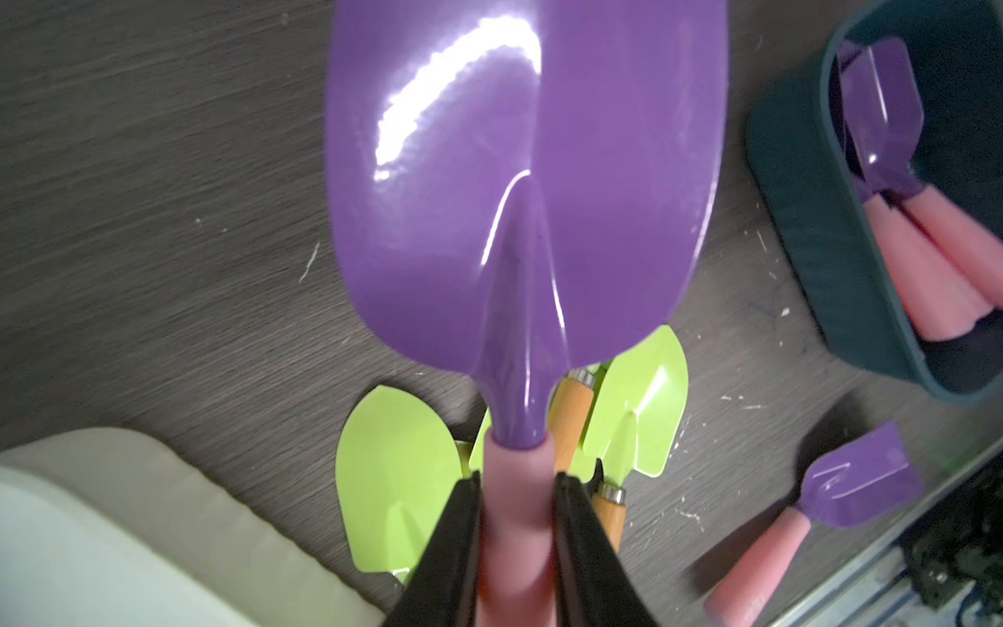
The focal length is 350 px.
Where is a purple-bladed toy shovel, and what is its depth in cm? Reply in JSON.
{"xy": [862, 479], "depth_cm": 27.2}
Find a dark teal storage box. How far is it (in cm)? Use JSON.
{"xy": [806, 194], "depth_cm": 22.1}
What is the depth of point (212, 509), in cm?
17.5
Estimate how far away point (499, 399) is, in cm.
7.3
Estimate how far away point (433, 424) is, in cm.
19.8
